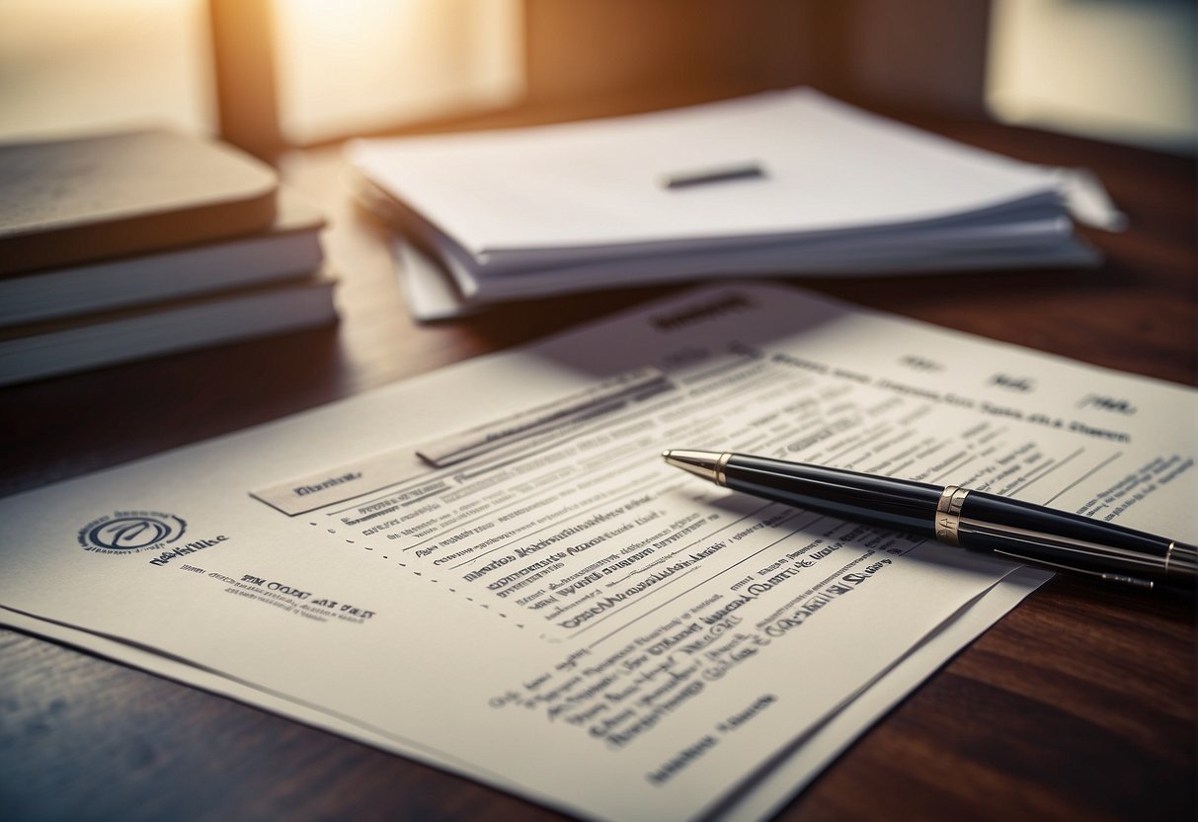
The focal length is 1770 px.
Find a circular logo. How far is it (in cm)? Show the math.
Pixel: (130, 533)
Edge pixels: (79, 538), (186, 525)
Apparent size = √((186 − 79)² + (538 − 525)²) = 108 px
Physical size ≈ 2.3 cm
Depth = focal length × physical size / apparent size = 1770 × 2.3 / 108 = 37.7 cm
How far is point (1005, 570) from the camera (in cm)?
37.8
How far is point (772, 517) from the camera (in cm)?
39.6
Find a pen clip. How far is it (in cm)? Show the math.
Pixel: (1080, 570)
Edge pixels: (991, 551), (1154, 586)
Apparent size = √((1154 − 991)² + (586 − 551)²) = 167 px
Physical size ≈ 3.5 cm
Depth = focal length × physical size / apparent size = 1770 × 3.5 / 167 = 37.1 cm
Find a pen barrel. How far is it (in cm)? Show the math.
Pixel: (837, 493)
Edge pixels: (721, 468), (934, 512)
Apparent size = √((934 − 721)² + (512 − 468)²) = 217 px
Physical size ≈ 4.8 cm
Depth = focal length × physical size / apparent size = 1770 × 4.8 / 217 = 39.2 cm
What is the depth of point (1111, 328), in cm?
51.6
